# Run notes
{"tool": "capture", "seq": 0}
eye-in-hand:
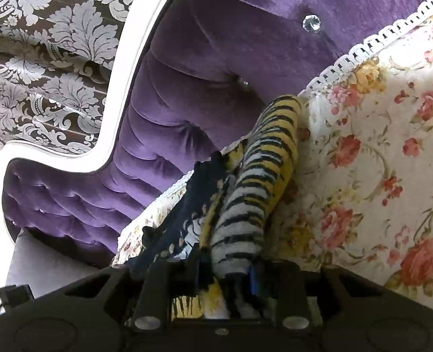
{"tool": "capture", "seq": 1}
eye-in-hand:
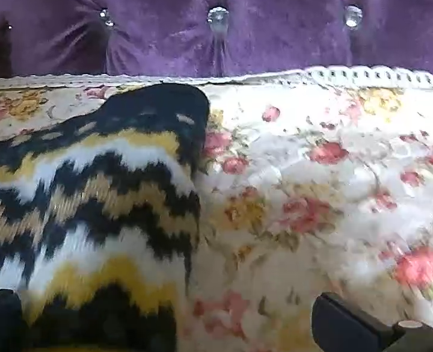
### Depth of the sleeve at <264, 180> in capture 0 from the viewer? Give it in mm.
~133 millimetres.

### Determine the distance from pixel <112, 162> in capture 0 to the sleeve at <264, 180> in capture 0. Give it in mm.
~407 millimetres.

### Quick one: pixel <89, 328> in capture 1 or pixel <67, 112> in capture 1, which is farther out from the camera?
Pixel <67, 112> in capture 1.

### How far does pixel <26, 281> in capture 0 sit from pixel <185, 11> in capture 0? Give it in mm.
~788 millimetres.

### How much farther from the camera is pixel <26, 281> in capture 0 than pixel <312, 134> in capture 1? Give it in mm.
282 millimetres.

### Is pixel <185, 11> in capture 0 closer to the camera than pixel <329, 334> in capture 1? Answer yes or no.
No.

